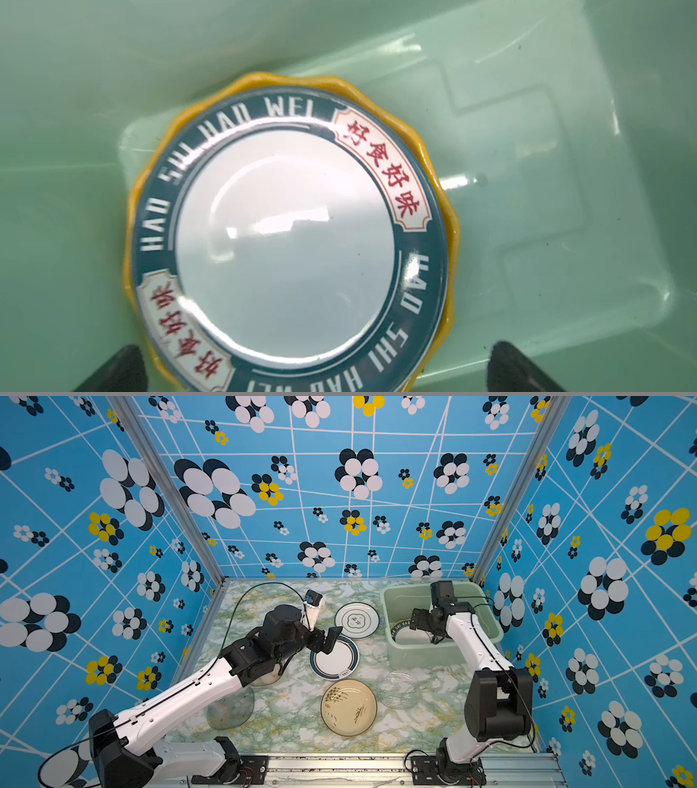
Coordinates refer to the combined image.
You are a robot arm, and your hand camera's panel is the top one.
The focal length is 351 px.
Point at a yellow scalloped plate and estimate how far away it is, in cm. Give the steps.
Position in the image: (452, 238)
Endpoints: (125, 246), (455, 269)
Size in pixels = √((455 − 125)² + (269 − 246)²) = 331 px
Real size ≈ 18.3 cm
Depth = focal length × real size ÷ size in pixels = 351 × 18.3 ÷ 331 = 19.4 cm
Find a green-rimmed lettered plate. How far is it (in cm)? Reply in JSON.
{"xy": [286, 254], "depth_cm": 20.5}
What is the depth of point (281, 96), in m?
0.19
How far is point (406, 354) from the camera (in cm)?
18.7
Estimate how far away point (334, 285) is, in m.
0.20
